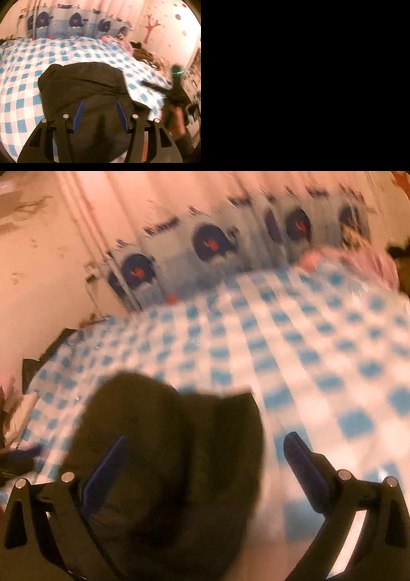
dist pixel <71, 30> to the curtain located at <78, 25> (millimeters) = 117
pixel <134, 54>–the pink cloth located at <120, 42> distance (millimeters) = 268
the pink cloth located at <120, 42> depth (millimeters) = 1042
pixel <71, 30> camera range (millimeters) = 825
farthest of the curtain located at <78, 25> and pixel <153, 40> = pixel <153, 40>
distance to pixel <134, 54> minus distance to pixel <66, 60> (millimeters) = 448
